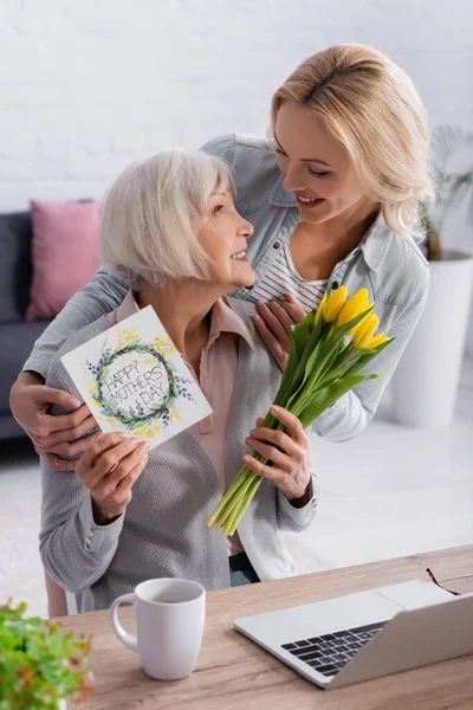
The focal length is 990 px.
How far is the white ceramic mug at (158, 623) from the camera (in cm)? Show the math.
Edges: (163, 577), (163, 680)
Real span ≈ 11.4 cm
Span in pixels = 680 - 577 = 103 px
Distance from the camera = focal length × real span / span in pixels = 990 × 11.4 / 103 = 109.6 cm
